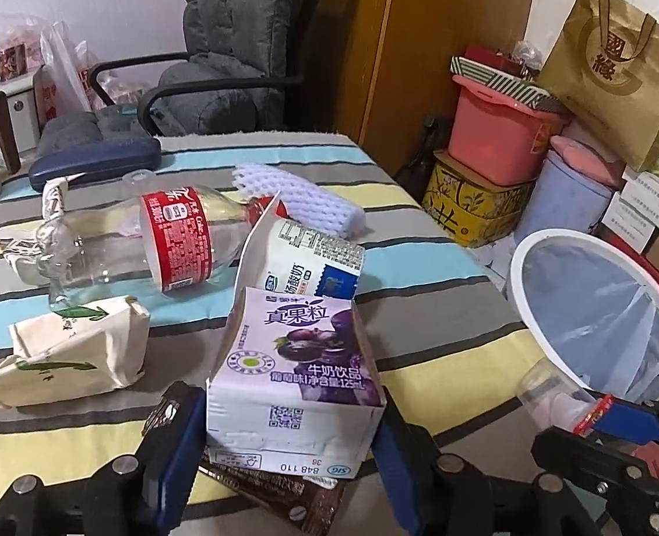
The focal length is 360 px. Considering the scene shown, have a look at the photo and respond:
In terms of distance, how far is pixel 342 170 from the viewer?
0.387 metres

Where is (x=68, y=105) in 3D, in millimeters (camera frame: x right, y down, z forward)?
(-722, -493, 747)

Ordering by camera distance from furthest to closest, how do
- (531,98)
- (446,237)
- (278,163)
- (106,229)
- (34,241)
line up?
(531,98), (278,163), (446,237), (106,229), (34,241)

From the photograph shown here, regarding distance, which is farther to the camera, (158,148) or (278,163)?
(278,163)

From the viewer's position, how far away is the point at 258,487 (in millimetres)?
123

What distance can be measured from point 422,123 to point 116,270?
738 millimetres

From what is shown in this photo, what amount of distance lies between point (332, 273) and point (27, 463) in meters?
0.185

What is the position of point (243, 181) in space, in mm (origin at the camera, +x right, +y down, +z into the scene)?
(-70, -73, 285)

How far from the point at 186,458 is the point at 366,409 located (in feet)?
0.167

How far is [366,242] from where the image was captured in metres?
0.283

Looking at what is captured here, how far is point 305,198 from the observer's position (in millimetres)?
268

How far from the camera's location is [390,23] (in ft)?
1.809

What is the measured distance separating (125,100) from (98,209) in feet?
2.859

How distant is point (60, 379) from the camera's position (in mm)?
123

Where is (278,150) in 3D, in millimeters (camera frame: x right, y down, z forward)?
(-57, -139, 402)

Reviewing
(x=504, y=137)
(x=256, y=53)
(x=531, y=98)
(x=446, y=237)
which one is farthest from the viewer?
(x=504, y=137)

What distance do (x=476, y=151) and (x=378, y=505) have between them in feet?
2.582

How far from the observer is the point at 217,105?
497 mm

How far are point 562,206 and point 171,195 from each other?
78.9 cm

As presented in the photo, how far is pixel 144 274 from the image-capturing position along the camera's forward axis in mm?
215

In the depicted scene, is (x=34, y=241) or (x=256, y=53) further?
(x=256, y=53)

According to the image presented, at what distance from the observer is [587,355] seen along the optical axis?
0.362m
